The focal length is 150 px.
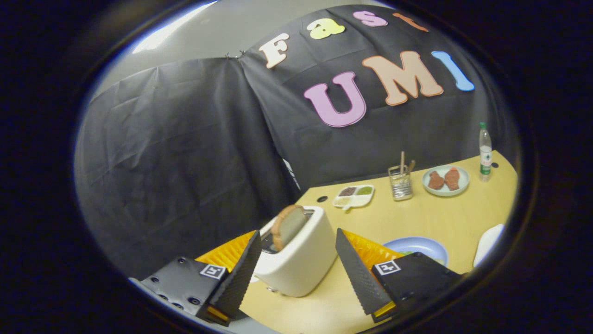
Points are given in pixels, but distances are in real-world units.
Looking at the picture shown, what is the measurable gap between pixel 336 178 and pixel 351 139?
0.926 ft

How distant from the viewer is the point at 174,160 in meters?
0.514

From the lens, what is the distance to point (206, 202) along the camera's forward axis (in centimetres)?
60.7

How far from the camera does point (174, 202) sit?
1.600 feet

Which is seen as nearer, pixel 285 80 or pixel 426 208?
pixel 426 208

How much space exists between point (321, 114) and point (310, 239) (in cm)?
74.8

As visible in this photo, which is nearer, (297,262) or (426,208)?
(297,262)

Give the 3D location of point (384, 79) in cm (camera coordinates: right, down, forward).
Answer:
(41.2, -52.7, 51.8)

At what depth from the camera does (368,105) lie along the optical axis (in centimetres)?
63.8

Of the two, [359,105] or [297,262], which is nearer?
[297,262]

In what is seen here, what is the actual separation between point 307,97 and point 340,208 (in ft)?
2.279

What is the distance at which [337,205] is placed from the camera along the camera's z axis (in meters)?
0.582

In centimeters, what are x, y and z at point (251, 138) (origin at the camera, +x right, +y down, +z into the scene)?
(-28.6, -23.2, 83.9)

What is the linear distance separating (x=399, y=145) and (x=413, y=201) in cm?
38.3

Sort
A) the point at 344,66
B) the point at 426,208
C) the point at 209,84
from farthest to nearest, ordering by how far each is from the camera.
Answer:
the point at 209,84, the point at 344,66, the point at 426,208

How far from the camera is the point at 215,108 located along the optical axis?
690 mm

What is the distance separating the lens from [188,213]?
52.8 centimetres

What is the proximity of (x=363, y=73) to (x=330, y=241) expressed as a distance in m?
0.830

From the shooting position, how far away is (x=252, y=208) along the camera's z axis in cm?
78.3

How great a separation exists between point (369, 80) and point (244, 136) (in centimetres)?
76.9

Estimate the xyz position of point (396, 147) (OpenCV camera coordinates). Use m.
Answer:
(0.495, -0.149, 0.662)

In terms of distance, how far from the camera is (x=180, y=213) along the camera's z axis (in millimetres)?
499

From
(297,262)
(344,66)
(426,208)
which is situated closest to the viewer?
(297,262)
